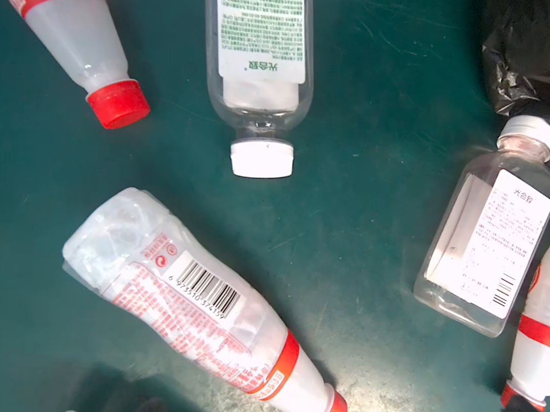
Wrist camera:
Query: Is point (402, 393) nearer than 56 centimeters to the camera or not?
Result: yes
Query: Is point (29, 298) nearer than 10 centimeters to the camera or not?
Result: no
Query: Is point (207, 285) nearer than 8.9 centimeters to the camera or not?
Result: no
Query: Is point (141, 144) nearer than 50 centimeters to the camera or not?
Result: yes
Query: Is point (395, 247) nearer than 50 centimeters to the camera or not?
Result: yes
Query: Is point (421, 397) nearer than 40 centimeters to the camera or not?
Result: yes
